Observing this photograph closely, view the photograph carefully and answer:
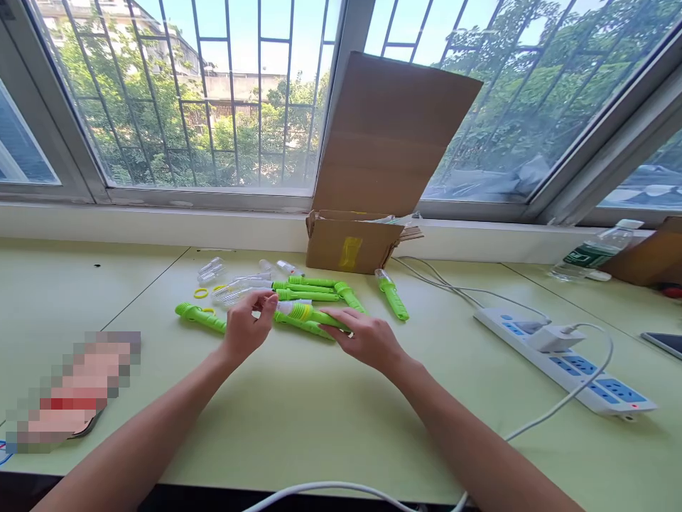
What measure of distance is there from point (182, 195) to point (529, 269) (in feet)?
3.694

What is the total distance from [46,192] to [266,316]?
2.917 ft

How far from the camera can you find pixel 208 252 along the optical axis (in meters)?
0.600

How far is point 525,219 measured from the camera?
2.991ft

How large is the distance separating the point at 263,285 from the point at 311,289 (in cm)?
11.0

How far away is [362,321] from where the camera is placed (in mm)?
333

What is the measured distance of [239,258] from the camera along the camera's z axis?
22.40 inches

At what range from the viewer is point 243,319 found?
0.282 m

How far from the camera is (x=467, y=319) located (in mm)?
570

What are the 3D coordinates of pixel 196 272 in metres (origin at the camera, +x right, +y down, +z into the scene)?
(-0.363, 0.058, 0.497)

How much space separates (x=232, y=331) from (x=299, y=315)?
10.1 centimetres

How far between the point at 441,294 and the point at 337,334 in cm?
37.2

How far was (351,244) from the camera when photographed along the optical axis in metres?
0.590

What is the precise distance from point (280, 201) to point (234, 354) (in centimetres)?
55.0

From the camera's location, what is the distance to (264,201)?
648 mm

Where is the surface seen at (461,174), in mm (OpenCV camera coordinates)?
(463, -438, 1044)

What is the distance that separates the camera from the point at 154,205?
56.3cm

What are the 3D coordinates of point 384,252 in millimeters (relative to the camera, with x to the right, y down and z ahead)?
(103, -13, 611)
